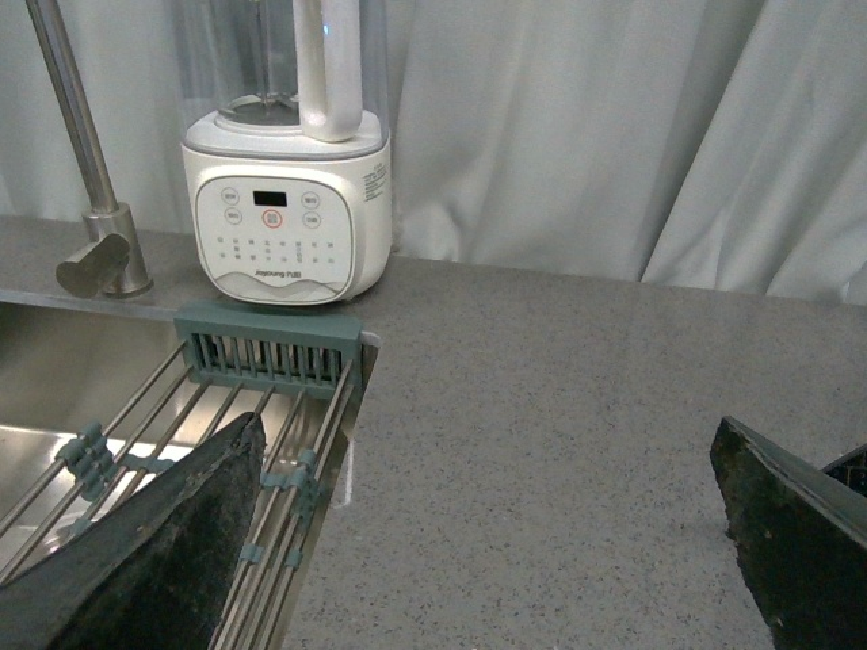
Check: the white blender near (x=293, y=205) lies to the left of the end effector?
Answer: Yes.
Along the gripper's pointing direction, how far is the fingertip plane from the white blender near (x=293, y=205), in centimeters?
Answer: 40
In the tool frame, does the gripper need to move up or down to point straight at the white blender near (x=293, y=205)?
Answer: down
